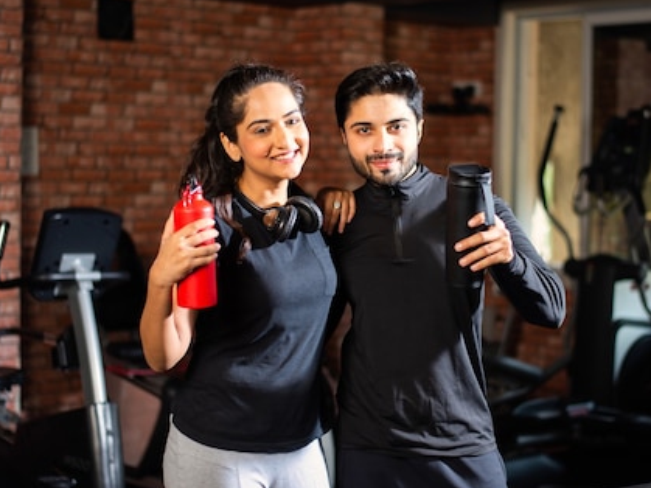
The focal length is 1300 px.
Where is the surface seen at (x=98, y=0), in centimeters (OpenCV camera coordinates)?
(-117, -126, 675)

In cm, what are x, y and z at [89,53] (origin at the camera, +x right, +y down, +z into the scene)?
(-122, -98, 675)

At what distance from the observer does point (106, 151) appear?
6.87 m

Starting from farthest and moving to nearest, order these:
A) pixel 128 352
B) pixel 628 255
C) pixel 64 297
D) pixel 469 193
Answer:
pixel 628 255
pixel 128 352
pixel 64 297
pixel 469 193

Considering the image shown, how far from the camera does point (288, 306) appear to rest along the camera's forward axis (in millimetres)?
2499

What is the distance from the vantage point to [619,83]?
7.55m

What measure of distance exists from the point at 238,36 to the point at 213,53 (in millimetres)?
205

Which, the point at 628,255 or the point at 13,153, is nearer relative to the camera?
the point at 13,153

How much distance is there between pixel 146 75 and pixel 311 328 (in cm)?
470

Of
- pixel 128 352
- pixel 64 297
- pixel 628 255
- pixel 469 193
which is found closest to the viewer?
pixel 469 193

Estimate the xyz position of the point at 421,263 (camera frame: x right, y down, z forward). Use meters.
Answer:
(0.19, 0.04, 2.51)

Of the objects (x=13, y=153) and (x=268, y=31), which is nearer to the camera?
(x=13, y=153)

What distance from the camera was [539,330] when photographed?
7.87m

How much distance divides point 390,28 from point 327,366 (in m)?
2.24

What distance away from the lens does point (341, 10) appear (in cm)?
729

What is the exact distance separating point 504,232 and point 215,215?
1.84ft

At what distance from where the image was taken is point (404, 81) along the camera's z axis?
99.7 inches

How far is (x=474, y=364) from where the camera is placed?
2521 mm

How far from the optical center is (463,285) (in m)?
2.42

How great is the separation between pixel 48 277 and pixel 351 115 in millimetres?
2578

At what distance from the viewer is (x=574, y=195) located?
759 centimetres

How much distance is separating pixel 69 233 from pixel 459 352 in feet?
9.01

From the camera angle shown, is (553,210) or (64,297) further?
(553,210)
